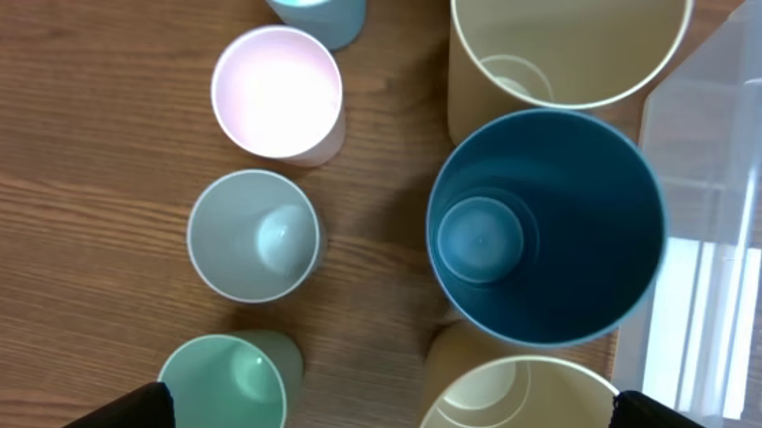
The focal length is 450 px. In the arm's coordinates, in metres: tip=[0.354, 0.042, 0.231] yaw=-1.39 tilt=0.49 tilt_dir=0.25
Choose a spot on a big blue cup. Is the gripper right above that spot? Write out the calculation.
Big blue cup: at (548, 214)
Where the gripper would land: (404, 305)
Offset right in the picture ≈ 0.089 m
Offset up in the picture ≈ 0.062 m
Picture right, in the arm's axes = (cos(yaw), sin(yaw)) = (cos(-1.39), sin(-1.39)) = (0.180, -0.984)
Picture up, in the arm's axes = (-sin(yaw), cos(yaw)) = (0.984, 0.180)
Move = offset right · picture right + offset up · picture up = 0.089 · (0.180, -0.984) + 0.062 · (0.984, 0.180) = (0.077, -0.076) m
New position = tip + move = (0.354, 0.042) + (0.077, -0.076) = (0.431, -0.034) m
Length of the move = √(0.077² + (-0.076)²) = 0.108 m
Lined up (within 0.02 m)? 0.108 ≥ 0.02, so no
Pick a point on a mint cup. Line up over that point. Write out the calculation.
Mint cup: at (231, 375)
Where the gripper would land: (404, 305)
Offset right in the picture ≈ -0.129 m
Offset up in the picture ≈ -0.054 m
Picture right, in the arm's axes = (cos(yaw), sin(yaw)) = (cos(-1.39), sin(-1.39)) = (0.180, -0.984)
Picture up, in the arm's axes = (-sin(yaw), cos(yaw)) = (0.984, 0.180)
Move = offset right · picture right + offset up · picture up = -0.129 · (0.180, -0.984) + (-0.054) · (0.984, 0.180) = (-0.076, 0.117) m
New position = tip + move = (0.354, 0.042) + (-0.076, 0.117) = (0.278, 0.159) m
Length of the move = √((-0.076)² + 0.117²) = 0.140 m
Already lined up (within 0.02 m)? 0.140 ≥ 0.02, so no
